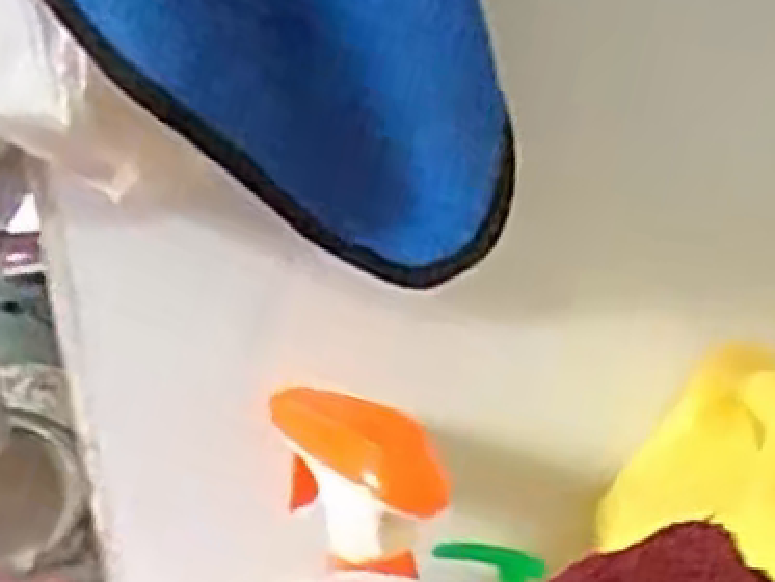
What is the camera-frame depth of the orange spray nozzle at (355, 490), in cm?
53.0
